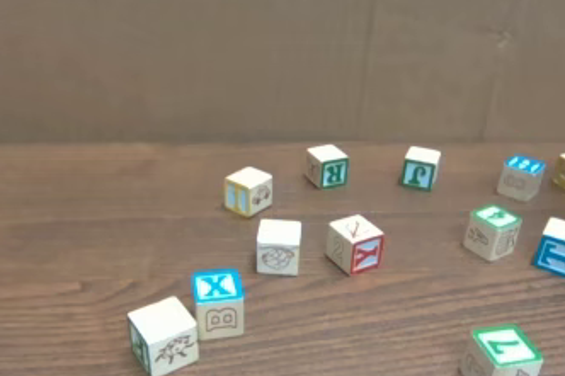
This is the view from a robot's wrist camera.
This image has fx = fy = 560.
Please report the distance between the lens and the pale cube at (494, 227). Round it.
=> Roughly 42cm from the viewpoint.
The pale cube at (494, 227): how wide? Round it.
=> 4cm
